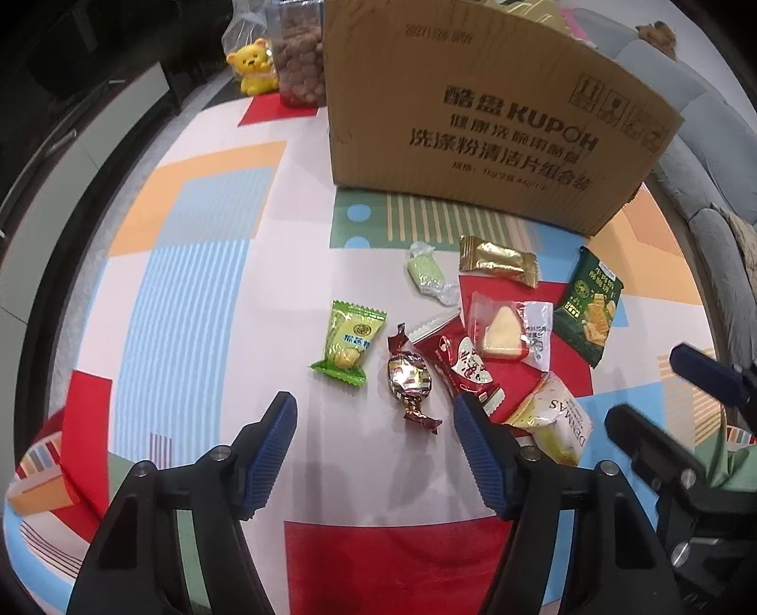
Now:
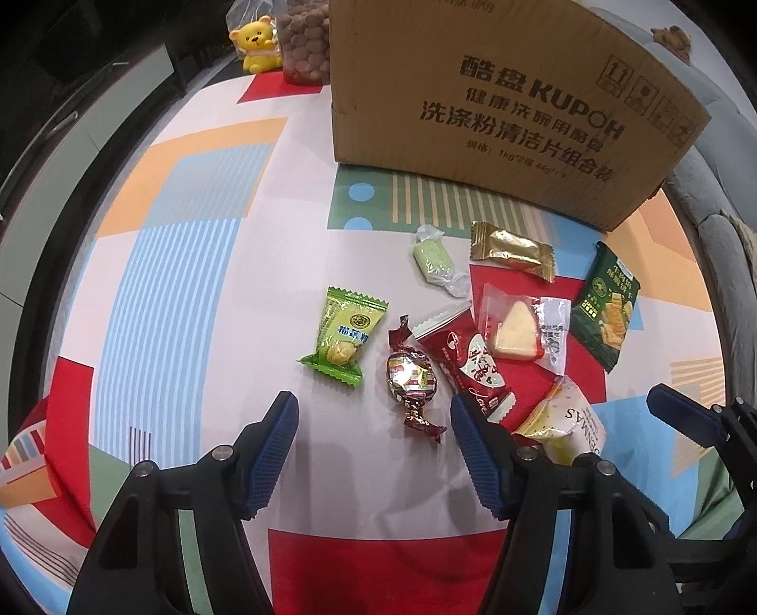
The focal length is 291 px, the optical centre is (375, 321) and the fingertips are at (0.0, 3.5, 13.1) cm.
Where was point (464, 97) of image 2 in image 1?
[448, 123]
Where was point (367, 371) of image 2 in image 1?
[370, 373]
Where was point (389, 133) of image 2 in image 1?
[381, 158]
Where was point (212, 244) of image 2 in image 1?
[223, 264]
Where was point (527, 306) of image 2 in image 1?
[512, 310]
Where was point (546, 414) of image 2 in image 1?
[532, 406]
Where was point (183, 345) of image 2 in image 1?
[201, 356]
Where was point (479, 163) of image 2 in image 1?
[465, 181]
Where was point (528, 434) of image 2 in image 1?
[515, 423]
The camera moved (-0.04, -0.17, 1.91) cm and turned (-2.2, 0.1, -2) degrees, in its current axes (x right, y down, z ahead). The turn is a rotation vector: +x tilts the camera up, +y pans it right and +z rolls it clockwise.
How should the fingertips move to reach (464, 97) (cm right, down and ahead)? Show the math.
Match in image 1: (448, 123)
Lens distortion: too large to triangulate
Depth by eye ≈ 11.4 cm
Right of the camera ≈ 4.7 cm
Down from the camera ≈ -11.7 cm
From the fingertips = (right, down, depth) - fingertips = (4.7, -11.7, 11.4) - (0.0, 3.5, 13.1) = (4.7, -15.2, -1.7) cm
Is that point where the fingertips would close? no
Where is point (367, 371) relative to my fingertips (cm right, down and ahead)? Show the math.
Match in image 1: (370, 373)
Lens distortion: too large to triangulate
Depth by eye ≈ 14.2 cm
Right of the camera = (x - centre x) * depth / focal length = (367 - 375) * 14.2 / 291 = -0.4 cm
Down from the camera = (y - centre y) * depth / focal length = (371 - 321) * 14.2 / 291 = 2.4 cm
From the fingertips = (right, down, depth) - fingertips = (-0.4, 2.4, 14.2) - (0.0, 3.5, 13.1) = (-0.4, -1.1, 1.1) cm
Is that point where the fingertips would close? maybe
